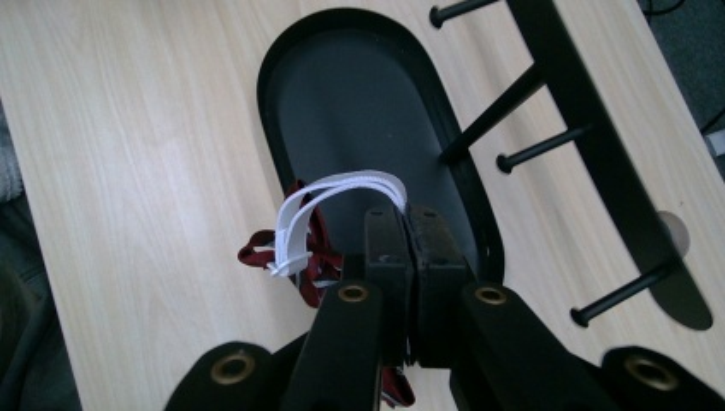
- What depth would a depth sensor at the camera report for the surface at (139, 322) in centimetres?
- 29.4 cm
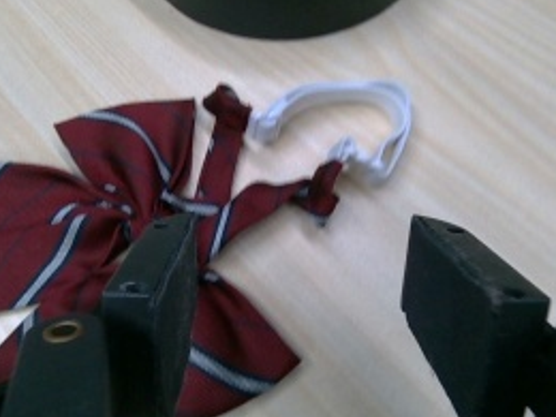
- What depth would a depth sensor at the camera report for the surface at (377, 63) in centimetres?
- 21.2 cm
